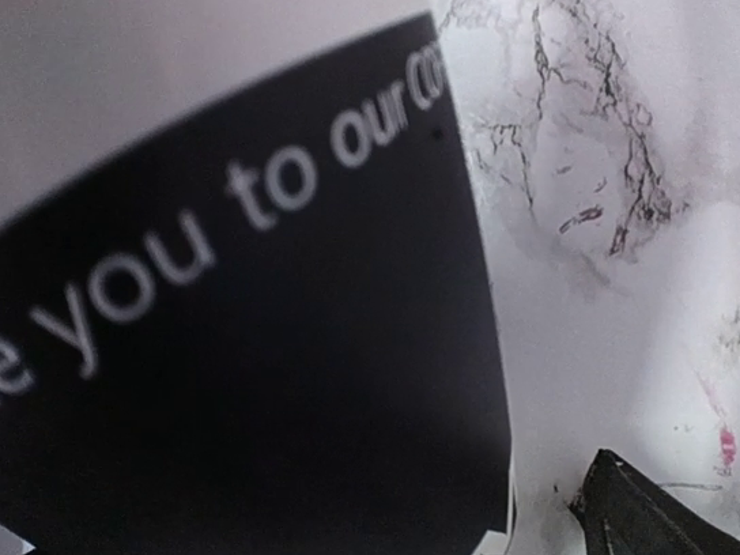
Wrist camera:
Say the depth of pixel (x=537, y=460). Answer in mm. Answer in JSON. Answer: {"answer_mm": 104}
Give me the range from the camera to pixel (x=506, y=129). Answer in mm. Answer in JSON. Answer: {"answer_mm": 129}
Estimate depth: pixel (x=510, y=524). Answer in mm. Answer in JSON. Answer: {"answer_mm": 101}
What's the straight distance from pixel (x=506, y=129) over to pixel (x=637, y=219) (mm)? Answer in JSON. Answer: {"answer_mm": 46}
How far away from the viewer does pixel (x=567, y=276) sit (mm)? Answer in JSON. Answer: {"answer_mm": 112}
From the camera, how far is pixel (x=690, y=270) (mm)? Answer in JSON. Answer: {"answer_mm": 99}
